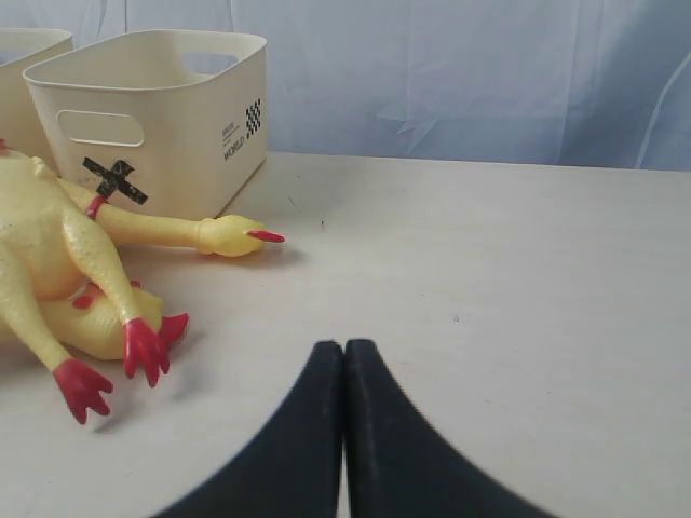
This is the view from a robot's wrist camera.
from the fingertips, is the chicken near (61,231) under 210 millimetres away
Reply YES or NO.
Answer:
NO
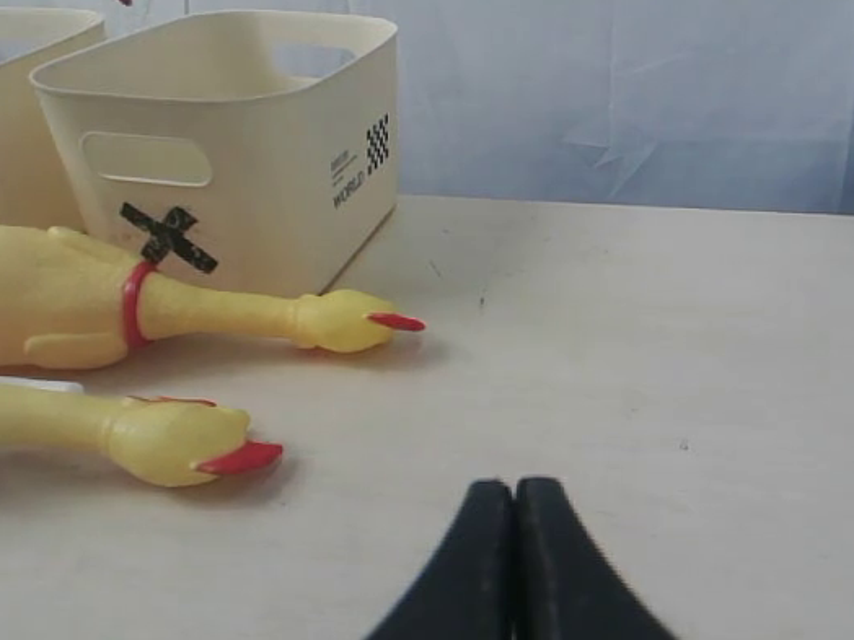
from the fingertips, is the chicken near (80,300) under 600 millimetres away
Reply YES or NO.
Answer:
YES
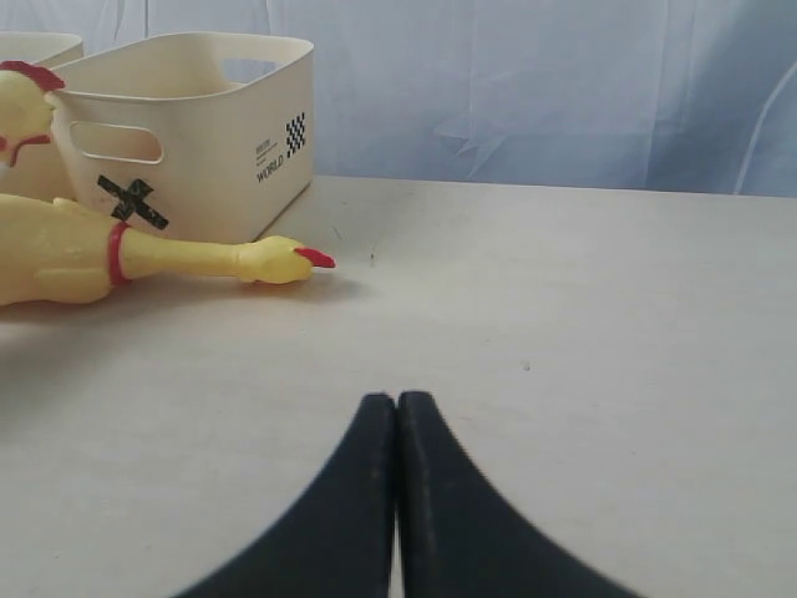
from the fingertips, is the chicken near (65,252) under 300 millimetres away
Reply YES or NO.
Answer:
NO
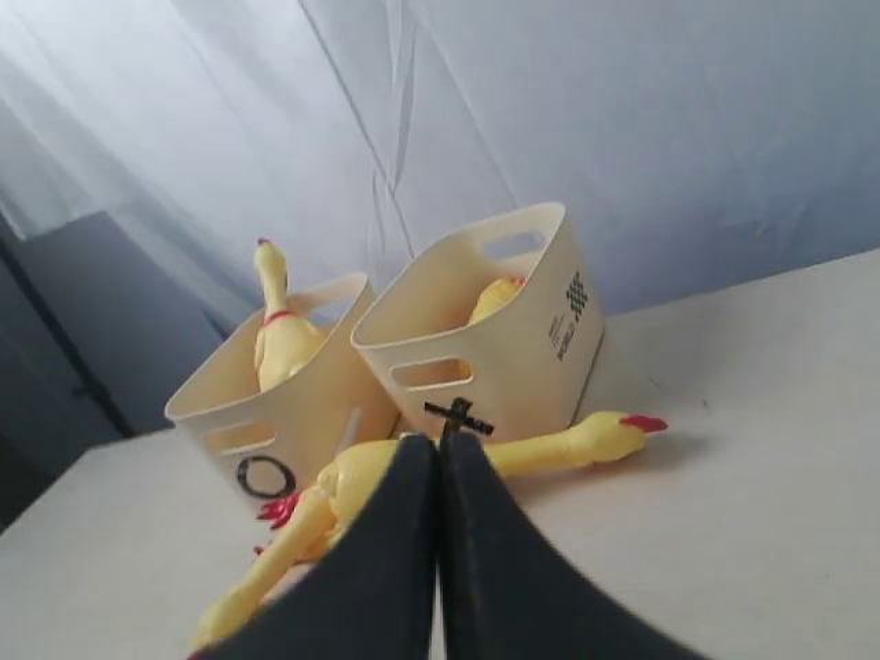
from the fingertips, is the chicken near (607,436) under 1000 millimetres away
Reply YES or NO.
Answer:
YES
